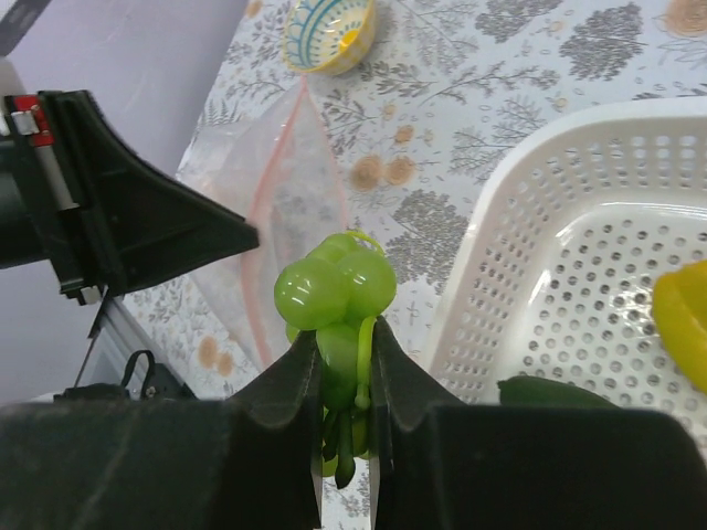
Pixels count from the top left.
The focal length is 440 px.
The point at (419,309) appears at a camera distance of 0.384 m.
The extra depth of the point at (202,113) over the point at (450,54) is 0.266 m.
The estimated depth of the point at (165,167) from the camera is 0.723 m.
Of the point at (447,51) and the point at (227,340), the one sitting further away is the point at (227,340).
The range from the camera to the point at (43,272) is 0.662 m.
